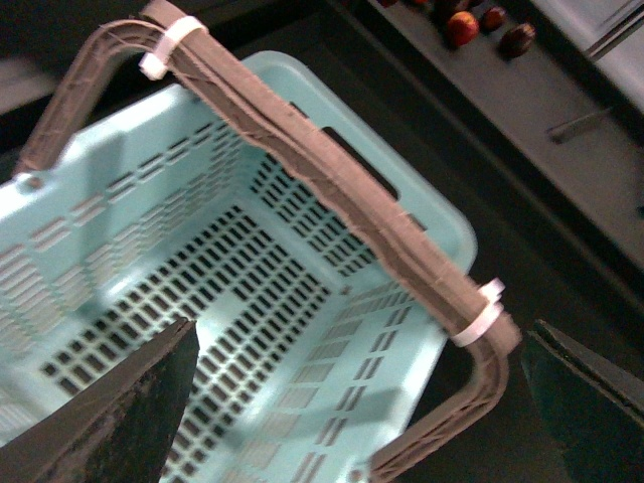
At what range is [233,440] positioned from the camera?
413 millimetres

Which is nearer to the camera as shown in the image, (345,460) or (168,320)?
(345,460)

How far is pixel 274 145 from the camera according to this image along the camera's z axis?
20.1 centimetres

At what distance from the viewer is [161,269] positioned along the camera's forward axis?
45.5cm

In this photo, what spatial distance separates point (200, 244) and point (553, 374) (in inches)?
17.52

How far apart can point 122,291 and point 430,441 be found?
34.0cm

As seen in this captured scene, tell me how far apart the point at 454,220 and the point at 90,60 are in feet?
1.069

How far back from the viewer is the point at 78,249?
0.320m

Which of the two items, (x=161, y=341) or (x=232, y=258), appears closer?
(x=161, y=341)

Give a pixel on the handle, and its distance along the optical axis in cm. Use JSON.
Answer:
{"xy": [332, 182], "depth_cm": 19.9}

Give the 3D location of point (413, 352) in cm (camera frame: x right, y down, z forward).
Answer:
(7.1, 8.3, 31.4)

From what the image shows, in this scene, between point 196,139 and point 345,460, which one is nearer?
point 345,460

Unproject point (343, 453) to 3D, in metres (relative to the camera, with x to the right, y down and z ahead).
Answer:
(0.015, 0.143, 0.277)

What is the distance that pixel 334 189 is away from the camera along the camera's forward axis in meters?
0.200

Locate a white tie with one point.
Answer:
[165,45]

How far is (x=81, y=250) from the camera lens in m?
0.322

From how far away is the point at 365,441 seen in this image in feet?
0.881

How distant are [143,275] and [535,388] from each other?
420mm

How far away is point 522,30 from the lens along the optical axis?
1069 millimetres

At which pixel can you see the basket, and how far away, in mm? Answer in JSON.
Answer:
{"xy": [121, 190], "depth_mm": 310}
